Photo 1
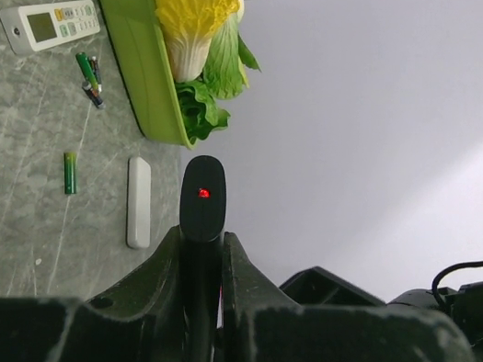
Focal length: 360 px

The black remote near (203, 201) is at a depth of 11.2 cm.
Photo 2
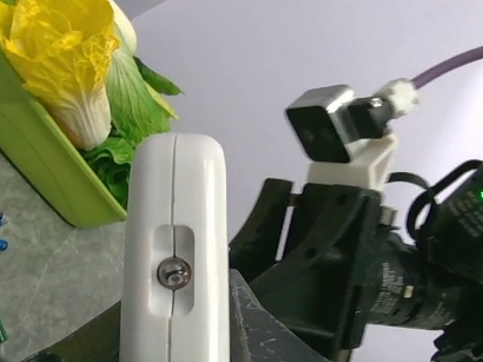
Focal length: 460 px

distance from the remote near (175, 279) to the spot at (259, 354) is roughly 2.2 cm
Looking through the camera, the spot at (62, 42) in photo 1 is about 34.3 cm away.
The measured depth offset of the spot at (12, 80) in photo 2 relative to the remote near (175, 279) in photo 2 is 38.2 cm.
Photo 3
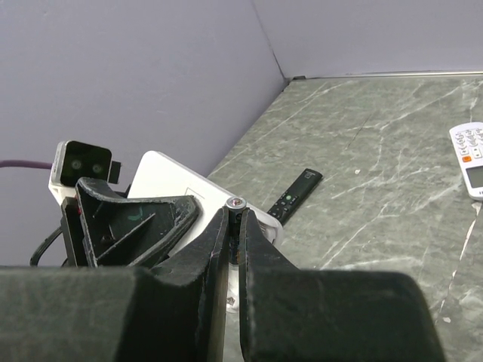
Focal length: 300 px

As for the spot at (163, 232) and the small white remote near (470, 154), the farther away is the small white remote near (470, 154).
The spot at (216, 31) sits 69.4 cm from the camera.
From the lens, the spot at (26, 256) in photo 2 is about 46.0 cm away.
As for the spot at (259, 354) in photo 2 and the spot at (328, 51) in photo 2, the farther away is the spot at (328, 51) in photo 2.
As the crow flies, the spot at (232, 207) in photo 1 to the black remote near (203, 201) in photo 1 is 73.8 cm.
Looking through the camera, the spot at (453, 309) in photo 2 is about 30.4 cm away.
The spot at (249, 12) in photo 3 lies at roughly 75.1 cm from the camera.
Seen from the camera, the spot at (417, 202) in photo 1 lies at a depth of 82.1 cm.
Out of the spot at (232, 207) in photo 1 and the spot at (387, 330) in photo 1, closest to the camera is the spot at (387, 330) in photo 1.
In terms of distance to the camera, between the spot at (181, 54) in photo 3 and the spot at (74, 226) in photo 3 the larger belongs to the spot at (181, 54) in photo 3.
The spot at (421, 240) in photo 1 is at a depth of 81.2 cm.
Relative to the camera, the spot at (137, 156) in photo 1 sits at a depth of 56.5 cm.
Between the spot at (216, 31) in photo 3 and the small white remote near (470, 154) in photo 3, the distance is 57.0 cm.
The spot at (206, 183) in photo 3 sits 18.0 cm from the camera.
